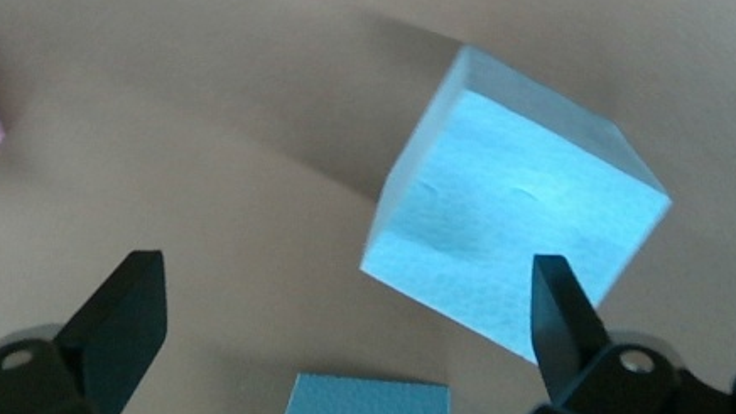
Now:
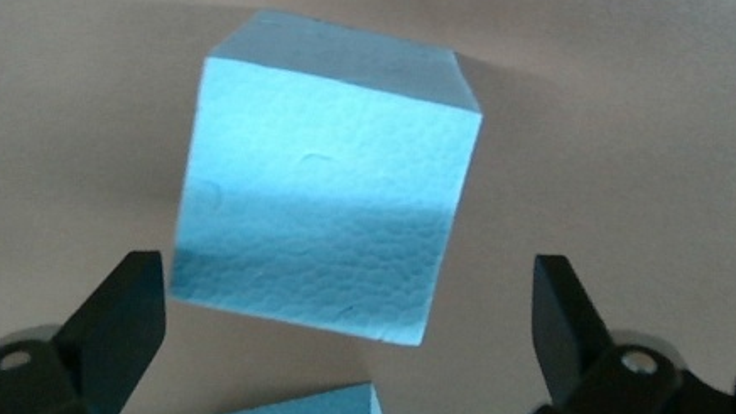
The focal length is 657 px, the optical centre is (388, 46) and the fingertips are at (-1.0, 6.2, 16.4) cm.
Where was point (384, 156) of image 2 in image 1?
[579, 209]
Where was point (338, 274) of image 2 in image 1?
[507, 292]
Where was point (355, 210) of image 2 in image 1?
[540, 245]
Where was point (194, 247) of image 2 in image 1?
[397, 235]
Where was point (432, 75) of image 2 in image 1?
[617, 148]
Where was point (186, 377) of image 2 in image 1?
[292, 333]
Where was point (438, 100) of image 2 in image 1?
[635, 176]
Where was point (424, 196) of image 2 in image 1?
[600, 251]
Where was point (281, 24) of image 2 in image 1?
[490, 65]
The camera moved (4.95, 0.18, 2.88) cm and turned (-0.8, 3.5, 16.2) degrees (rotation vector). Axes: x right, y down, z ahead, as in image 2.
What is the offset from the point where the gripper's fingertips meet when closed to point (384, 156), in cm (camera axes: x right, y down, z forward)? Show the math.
In image 1: (579, 209)
Lens distortion: small
With the camera's turn undone = (579, 209) rotated by (0.8, -3.5, -16.2) degrees = (572, 144)
Shift in x = 572 − 384 = 188 px
Pixels from centre = 572 − 388 = 184 px
Depth = (focal length × move right − pixels from centre × move ahead) / shift = (657 × 4.95 − 184 × 2.88) / 188 = (3252.15 − 529.92) / 188 = 2722.23 / 188 = 14.5 cm
Right of the camera = (x − centre x) × depth / focal length = (384 − 388) × 14.5 / 657 = -0.1 cm
Down from the camera = (y − centre y) × depth / focal length = (156 − 46) × 14.5 / 657 = 2.4 cm
Offset = (right, down, depth) − fingertips = (-0.1, 2.4, 14.5) − (-1.0, 6.2, 16.4) = (0.9, -3.8, -1.9) cm
Between the fingers? no
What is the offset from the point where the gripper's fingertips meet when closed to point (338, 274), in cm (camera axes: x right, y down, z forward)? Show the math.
In image 1: (507, 292)
Lens distortion: small
With the camera's turn undone = (507, 292) rotated by (0.8, -3.5, -16.2) degrees = (527, 242)
Shift in x = 527 − 338 = 189 px
Pixels from centre = 527 − 388 = 139 px
Depth = (focal length × move right − pixels from centre × move ahead) / shift = (657 × 4.95 − 139 × 2.88) / 189 = (3252.15 − 400.32) / 189 = 2851.83 / 189 = 15.1 cm
Right of the camera = (x − centre x) × depth / focal length = (338 − 388) × 15.1 / 657 = -1.1 cm
Down from the camera = (y − centre y) × depth / focal length = (274 − 46) × 15.1 / 657 = 5.2 cm
Offset = (right, down, depth) − fingertips = (-1.1, 5.2, 15.1) − (-1.0, 6.2, 16.4) = (-0.1, -1.0, -1.3) cm
Between the fingers? maybe
